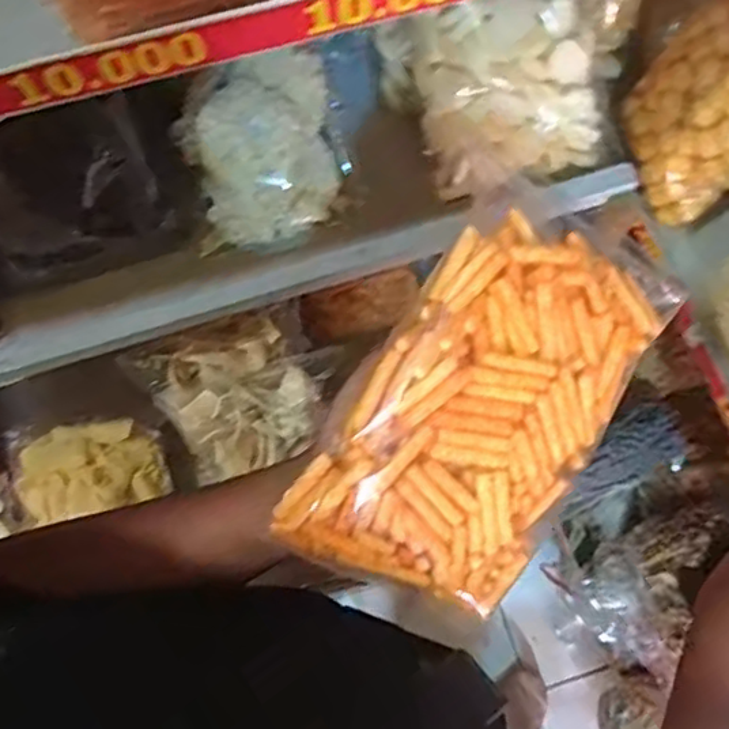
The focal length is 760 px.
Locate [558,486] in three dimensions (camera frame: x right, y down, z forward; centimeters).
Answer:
(11.2, 7.0, 43.6)

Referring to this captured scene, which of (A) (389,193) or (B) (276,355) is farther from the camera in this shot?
(B) (276,355)

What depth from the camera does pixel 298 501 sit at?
16.78 inches

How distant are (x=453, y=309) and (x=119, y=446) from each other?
55.6 centimetres

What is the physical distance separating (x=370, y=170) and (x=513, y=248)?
0.30 m

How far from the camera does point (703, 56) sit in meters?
0.59

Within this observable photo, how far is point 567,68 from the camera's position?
61.9cm

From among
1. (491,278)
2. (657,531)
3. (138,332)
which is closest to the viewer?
(491,278)

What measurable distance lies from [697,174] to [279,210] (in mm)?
357

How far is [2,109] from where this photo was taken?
359 mm

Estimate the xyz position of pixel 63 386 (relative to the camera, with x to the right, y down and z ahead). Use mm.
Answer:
(-367, 27, 925)

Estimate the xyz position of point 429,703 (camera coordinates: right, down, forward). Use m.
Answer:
(0.049, 0.258, 0.576)

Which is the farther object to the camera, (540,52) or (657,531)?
(657,531)

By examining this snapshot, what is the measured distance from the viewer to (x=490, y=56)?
2.005ft

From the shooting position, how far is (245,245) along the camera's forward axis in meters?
0.68

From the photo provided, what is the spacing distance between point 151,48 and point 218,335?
1.481 ft

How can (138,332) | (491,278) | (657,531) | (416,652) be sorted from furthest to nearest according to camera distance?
(657,531) > (138,332) > (416,652) > (491,278)

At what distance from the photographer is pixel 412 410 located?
16.19 inches

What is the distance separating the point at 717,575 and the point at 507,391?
0.679ft

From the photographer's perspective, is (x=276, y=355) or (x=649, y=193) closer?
(x=649, y=193)

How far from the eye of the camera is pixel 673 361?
935 mm

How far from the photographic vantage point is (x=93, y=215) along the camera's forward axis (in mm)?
596

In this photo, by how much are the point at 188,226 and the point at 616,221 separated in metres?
0.40
